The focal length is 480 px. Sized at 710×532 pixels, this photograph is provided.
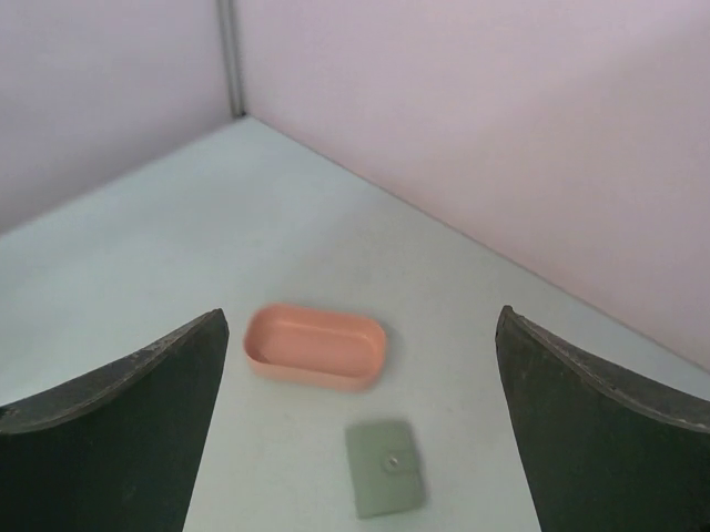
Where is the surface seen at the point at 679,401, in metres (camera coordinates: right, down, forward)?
(0.055, 0.023, 0.079)

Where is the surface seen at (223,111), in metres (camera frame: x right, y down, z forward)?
(-0.303, -0.357, 1.107)

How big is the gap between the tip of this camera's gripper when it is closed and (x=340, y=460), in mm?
483

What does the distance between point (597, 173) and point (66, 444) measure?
0.721 meters

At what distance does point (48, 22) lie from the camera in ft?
2.460

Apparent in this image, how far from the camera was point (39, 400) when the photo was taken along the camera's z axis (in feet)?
0.262

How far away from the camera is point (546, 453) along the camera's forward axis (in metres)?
0.108

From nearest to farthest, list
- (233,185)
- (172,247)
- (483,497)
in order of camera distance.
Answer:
1. (483,497)
2. (172,247)
3. (233,185)

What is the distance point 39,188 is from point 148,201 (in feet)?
0.642

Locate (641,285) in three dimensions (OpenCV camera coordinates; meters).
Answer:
(0.431, 0.029, 0.705)

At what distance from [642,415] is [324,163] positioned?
949mm

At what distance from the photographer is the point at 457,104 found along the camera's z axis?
748 mm

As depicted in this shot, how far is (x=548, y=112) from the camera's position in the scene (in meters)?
0.661

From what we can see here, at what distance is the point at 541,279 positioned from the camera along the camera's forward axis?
0.799 metres

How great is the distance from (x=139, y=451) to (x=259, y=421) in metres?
0.547

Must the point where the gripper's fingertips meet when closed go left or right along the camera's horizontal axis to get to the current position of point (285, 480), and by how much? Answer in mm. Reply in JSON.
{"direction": "left", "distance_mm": 83}

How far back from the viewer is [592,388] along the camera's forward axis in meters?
0.086

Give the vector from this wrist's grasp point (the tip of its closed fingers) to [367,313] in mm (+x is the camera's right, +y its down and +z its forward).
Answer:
(18, 55, 582)

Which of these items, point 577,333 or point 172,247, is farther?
point 172,247

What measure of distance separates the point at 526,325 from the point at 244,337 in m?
0.572

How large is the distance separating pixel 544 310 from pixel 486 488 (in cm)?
30.9

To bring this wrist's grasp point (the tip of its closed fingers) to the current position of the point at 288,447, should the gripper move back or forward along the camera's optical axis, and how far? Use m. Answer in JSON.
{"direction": "forward", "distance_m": 0.438}

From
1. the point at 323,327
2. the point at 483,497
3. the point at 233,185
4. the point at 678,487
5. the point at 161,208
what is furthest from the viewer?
the point at 233,185

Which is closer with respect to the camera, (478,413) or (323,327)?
(478,413)

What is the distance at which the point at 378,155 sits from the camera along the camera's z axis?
912mm

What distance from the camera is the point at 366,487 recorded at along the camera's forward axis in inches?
22.08

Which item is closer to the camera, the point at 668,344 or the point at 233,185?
the point at 668,344
